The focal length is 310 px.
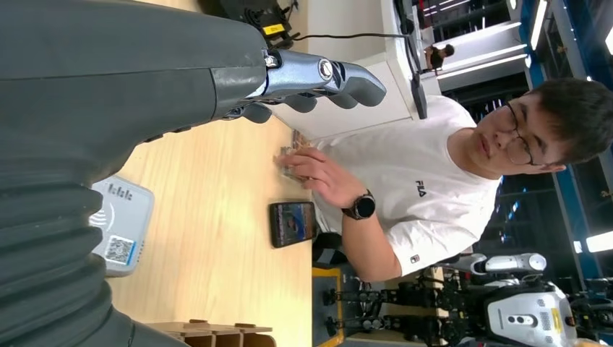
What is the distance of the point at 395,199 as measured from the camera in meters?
0.780

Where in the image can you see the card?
(286,151)

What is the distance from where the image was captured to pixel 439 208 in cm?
73.4
